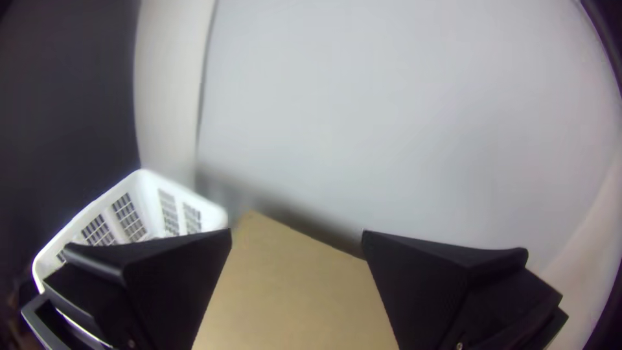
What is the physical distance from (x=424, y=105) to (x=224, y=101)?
66.9 centimetres

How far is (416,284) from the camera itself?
0.062 m

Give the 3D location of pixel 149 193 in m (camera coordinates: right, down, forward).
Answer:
(-0.500, 0.048, 0.649)

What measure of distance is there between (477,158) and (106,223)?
1186mm

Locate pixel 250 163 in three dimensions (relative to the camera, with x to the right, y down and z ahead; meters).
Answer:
(-0.171, -0.062, 0.840)

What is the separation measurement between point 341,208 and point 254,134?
407mm

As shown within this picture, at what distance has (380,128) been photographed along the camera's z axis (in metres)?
0.602

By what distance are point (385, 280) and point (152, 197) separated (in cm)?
77.8

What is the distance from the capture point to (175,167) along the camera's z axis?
105.2 cm

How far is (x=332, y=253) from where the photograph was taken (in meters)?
0.601

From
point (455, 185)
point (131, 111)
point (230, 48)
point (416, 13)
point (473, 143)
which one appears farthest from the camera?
point (131, 111)

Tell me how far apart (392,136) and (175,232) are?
0.796 metres

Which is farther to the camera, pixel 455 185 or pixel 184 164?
pixel 184 164

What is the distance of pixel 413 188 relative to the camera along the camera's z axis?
642 mm

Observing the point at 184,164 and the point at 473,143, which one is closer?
the point at 473,143

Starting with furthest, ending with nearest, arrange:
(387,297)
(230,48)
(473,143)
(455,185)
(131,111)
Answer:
(131,111), (230,48), (455,185), (473,143), (387,297)

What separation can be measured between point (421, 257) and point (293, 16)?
2.285 feet

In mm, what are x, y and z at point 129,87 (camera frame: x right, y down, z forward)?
(-900, -499, 896)

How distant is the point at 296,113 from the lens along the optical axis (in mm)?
683

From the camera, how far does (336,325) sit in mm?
427

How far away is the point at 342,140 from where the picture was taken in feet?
2.183

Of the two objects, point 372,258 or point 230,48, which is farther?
point 230,48

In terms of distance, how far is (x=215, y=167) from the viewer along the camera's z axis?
3.034 ft
